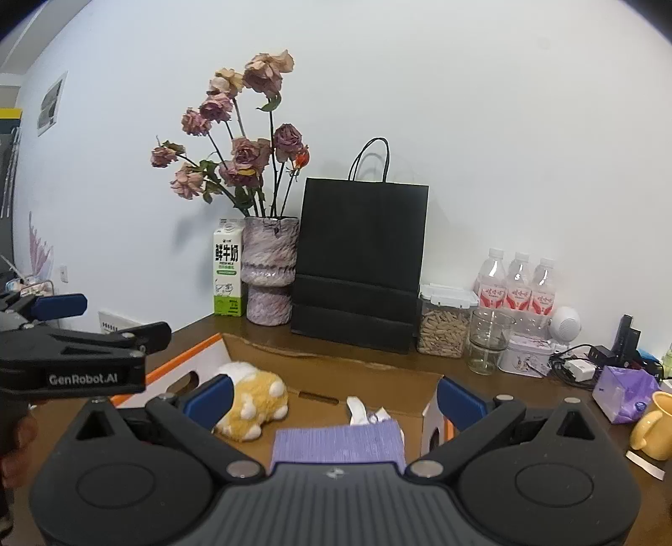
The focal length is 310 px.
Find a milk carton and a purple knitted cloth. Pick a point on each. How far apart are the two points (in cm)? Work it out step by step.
Milk carton: pixel (227, 241), depth ≈ 69.3 cm
Purple knitted cloth: pixel (376, 442), depth ≈ 31.8 cm
Offset in the image plane ≈ 42.2 cm
Depth offset = 69.3 - 31.8 = 37.5 cm
Distance = √(offset in the image plane² + depth offset²) = √(42.2² + 37.5²) = 56.5 cm
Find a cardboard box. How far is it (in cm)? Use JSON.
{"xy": [320, 384], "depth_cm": 43.1}
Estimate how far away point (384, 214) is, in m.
0.567
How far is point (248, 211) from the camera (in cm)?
66.0
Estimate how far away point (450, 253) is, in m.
0.652
